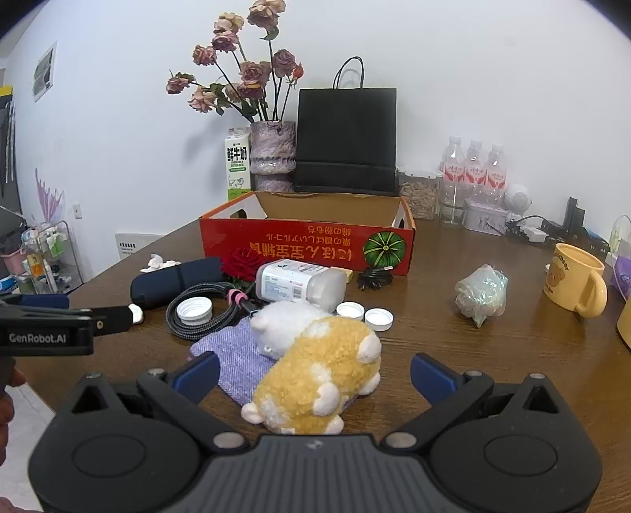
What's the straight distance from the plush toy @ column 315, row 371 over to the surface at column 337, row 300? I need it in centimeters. approx 14.9 cm
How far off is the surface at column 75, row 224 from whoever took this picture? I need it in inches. Roughly 50.4 in.
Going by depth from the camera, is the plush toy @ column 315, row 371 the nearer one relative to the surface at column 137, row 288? yes
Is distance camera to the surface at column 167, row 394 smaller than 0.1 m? yes
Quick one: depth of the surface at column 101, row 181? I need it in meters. Roughly 1.081 m from the viewpoint.
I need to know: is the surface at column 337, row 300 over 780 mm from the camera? no
